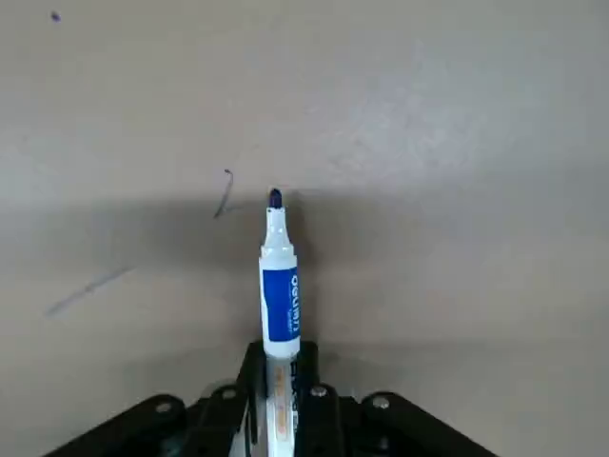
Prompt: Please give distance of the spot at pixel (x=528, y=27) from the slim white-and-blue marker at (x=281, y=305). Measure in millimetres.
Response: Just about 137 millimetres.

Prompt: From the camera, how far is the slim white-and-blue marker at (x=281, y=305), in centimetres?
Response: About 14 centimetres from the camera.

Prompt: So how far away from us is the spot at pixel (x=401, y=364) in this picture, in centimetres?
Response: That's 15 centimetres.

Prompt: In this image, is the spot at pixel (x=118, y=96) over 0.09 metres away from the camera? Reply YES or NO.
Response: YES

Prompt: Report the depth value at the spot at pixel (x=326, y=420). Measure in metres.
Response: Somewhere near 0.09 metres.

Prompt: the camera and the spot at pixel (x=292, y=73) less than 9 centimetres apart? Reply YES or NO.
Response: NO

